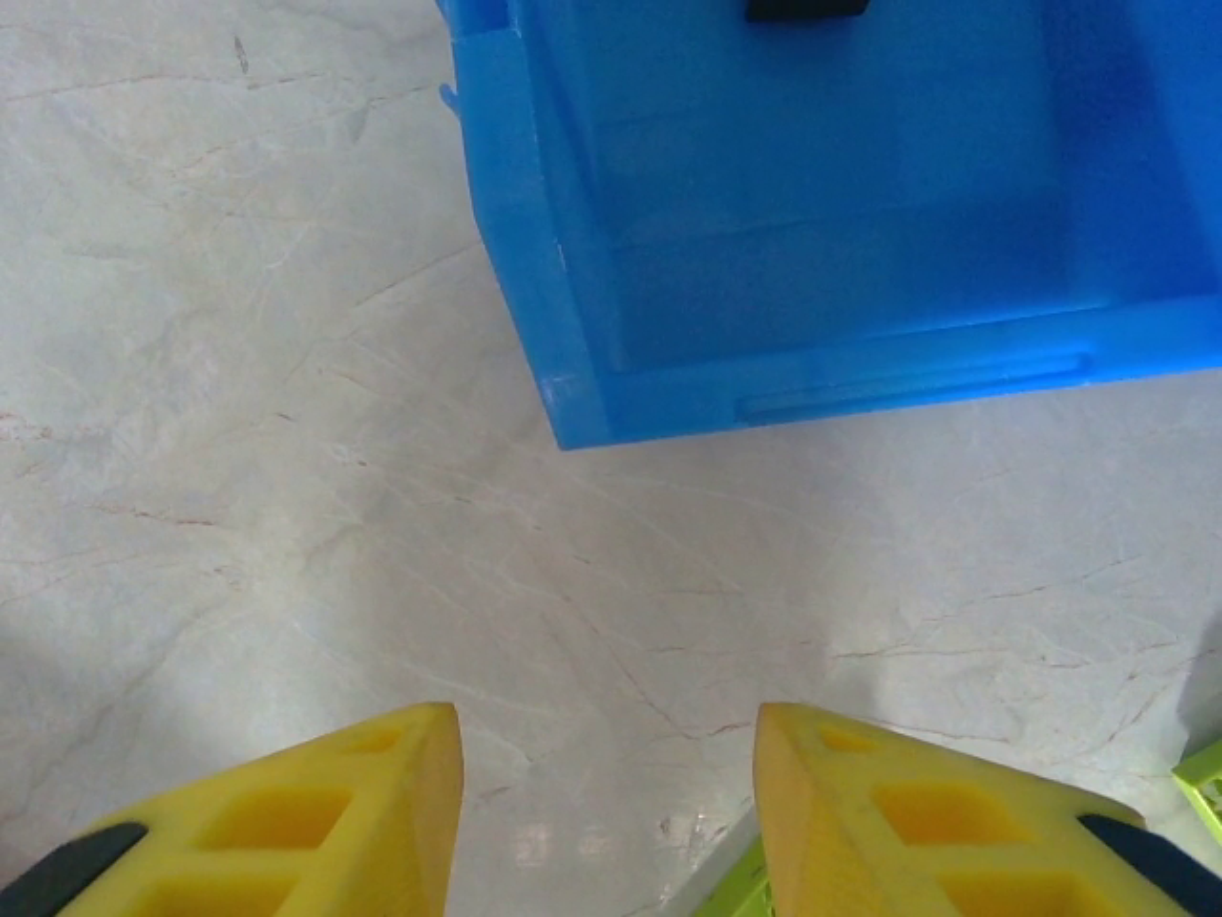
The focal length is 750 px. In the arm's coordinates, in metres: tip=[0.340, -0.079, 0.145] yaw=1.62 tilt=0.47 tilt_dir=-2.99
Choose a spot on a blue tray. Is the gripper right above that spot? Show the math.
Blue tray: pixel (919, 201)
Going straight down, the gripper lands at: (627, 585)
Gap right in the image ~ 0.081 m
Gap up in the image ~ 0.106 m
Image right, in the arm's axes = (cos(yaw), sin(yaw)) = (cos(1.62), sin(1.62)) = (-0.049, 0.999)
Image up, in the arm's axes = (-sin(yaw), cos(yaw)) = (-0.999, -0.049)
Move = gap right * image right + gap up * image up = 0.081 * (-0.049, 0.999) + 0.106 * (-0.999, -0.049) = (-0.110, 0.076) m
New position = tip + move = (0.340, -0.079) + (-0.110, 0.076) = (0.230, -0.003) m
Length of the move = sqrt((-0.110)**2 + 0.076**2) = 0.134 m
Lined up (within 0.02 m)? 0.134 >= 0.02, so no
